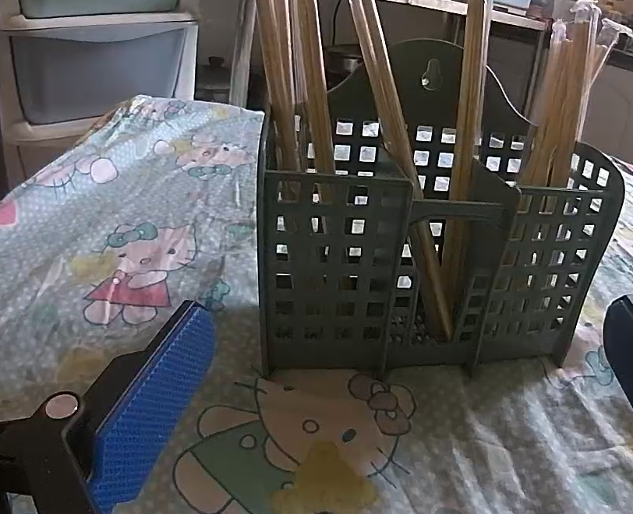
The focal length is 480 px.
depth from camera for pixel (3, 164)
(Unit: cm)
~64.1 cm

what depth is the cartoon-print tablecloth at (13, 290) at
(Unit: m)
~0.260 m

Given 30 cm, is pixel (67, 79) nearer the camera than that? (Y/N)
N

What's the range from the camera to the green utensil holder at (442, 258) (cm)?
~22.0 cm

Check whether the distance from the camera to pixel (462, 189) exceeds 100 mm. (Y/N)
Y

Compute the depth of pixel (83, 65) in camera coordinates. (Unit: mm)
~610 mm

